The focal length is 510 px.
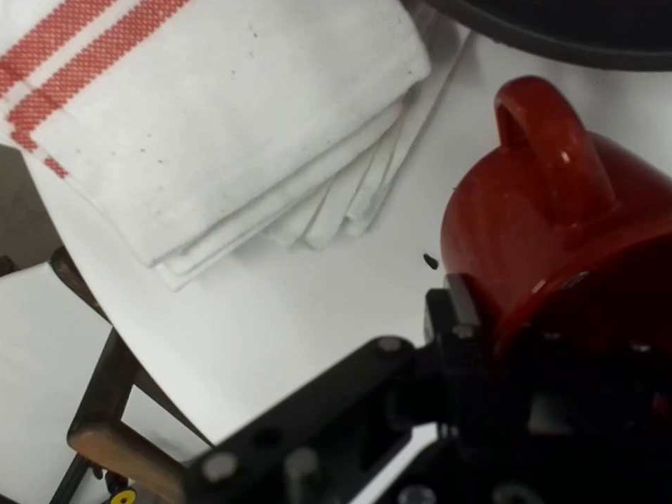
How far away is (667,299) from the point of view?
17.4 cm

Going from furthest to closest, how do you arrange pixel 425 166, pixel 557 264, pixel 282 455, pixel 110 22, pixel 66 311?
pixel 66 311, pixel 425 166, pixel 110 22, pixel 557 264, pixel 282 455

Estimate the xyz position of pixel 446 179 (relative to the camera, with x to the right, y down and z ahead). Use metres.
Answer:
(0.054, -0.036, 0.248)

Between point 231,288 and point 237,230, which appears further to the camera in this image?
point 231,288

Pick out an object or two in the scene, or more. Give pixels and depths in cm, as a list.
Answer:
- white cloth [243,139]: 19.8 cm

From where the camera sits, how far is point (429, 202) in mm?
254

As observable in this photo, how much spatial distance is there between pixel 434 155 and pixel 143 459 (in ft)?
1.501

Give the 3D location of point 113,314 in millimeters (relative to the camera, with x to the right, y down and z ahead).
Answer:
(-123, 35, 296)

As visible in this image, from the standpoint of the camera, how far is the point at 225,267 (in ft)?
0.911

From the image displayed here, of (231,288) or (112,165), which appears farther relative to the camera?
(231,288)

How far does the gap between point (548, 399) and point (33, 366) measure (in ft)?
2.597

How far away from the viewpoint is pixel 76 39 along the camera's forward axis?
190mm

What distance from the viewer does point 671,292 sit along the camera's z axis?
0.566 feet

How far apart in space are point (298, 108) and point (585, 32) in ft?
0.334

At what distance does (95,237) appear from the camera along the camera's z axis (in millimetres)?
273

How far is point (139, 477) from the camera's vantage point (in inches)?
21.39

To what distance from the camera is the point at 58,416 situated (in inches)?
30.91

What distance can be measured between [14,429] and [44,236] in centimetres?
47.0
